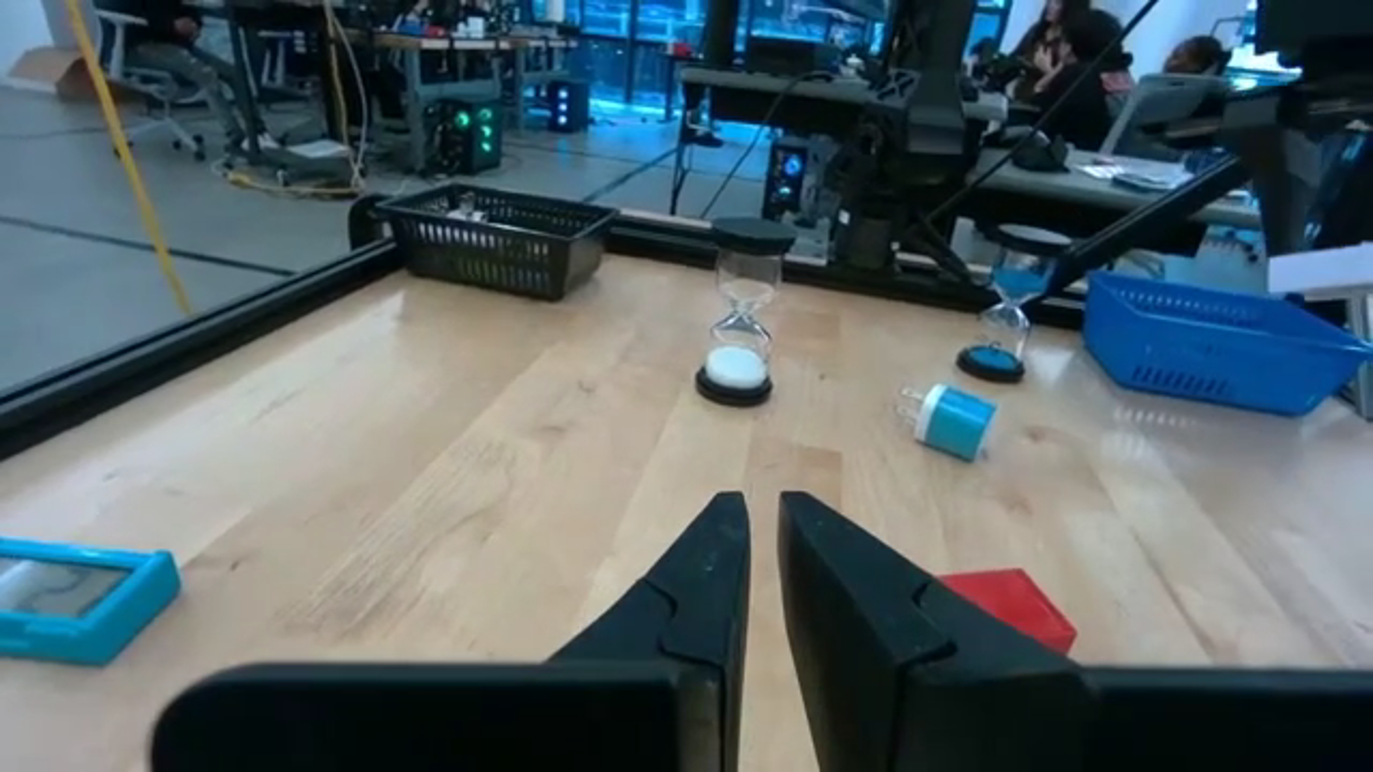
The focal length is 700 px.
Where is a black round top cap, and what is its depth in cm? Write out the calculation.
Position in the image: (745, 234)
Endpoints: (713, 235), (794, 235)
Size in the image = 794 - 713 = 81 px
True size ≈ 4.5 cm
Distance = focal length × true size / size in the image = 700 × 4.5 / 81 = 38.9 cm
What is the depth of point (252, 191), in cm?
363.5
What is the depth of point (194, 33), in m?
3.517
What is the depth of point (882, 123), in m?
0.563
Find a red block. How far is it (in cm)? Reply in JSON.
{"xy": [1009, 597], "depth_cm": 25.5}
